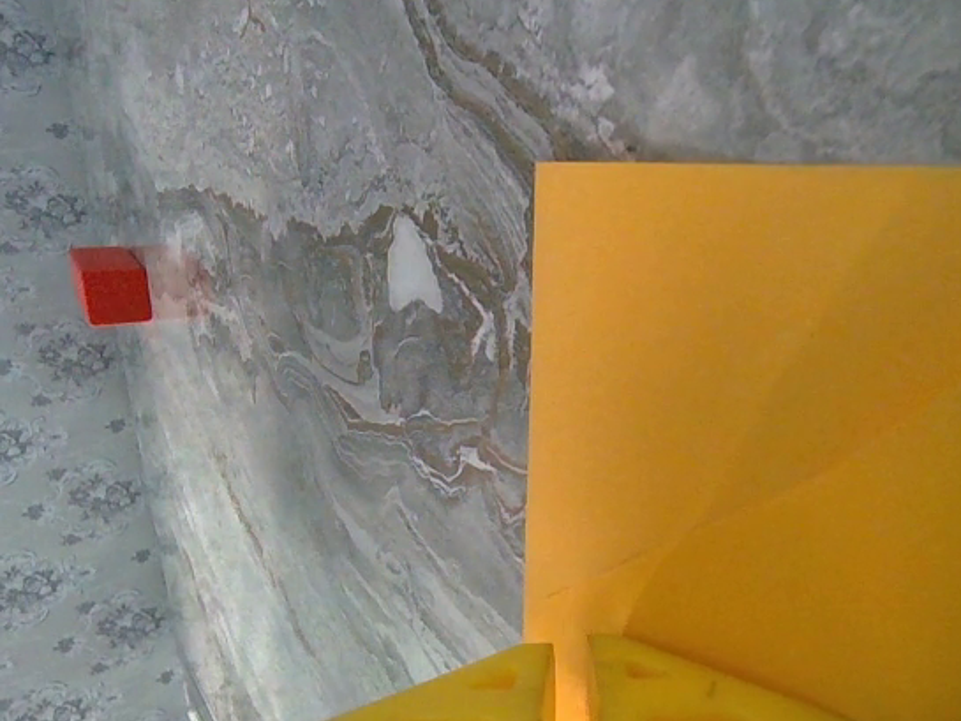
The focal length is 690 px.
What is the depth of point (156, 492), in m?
0.531
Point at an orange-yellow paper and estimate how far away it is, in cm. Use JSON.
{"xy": [829, 427], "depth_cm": 6.4}
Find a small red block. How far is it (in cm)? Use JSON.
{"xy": [111, 279], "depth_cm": 36.6}
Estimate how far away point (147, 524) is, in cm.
58.4
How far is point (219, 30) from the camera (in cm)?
19.4
